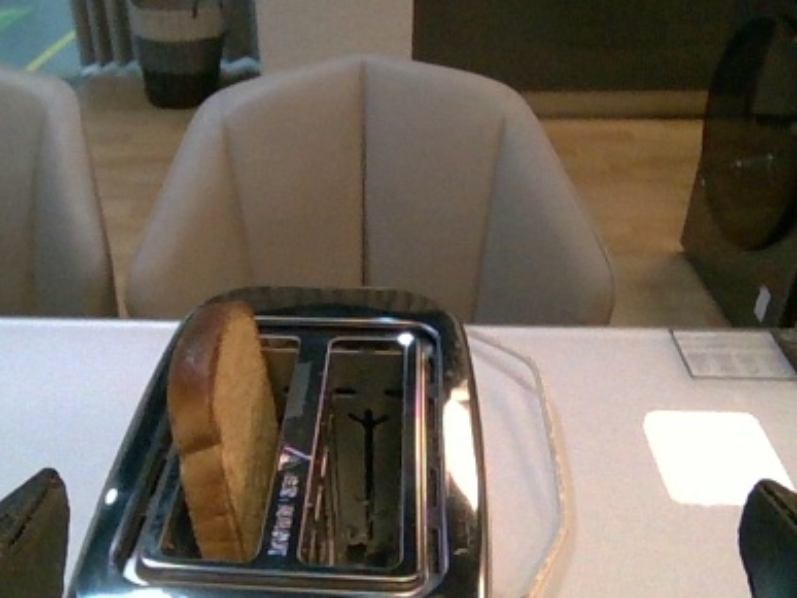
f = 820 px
> can u tell if the bread at (219, 388) is left or right of gripper
Hmm, left.
> How much approach distance remains between the fingertips and the bread at (219, 388)?
Approximately 7.6 in.
